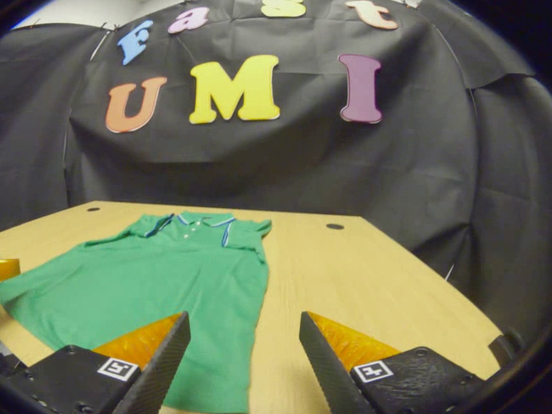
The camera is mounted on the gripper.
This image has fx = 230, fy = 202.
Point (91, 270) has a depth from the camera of 27.6 cm.
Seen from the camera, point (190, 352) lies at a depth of 17.3 cm.
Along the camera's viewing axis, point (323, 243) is 50.3 cm out.
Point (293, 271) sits 37.0 cm from the camera.
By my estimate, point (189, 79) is 72.9 cm from the camera.
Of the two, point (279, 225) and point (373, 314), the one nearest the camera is point (373, 314).
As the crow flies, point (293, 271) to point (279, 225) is 26.4 cm.
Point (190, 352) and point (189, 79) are 98.6 cm apart.
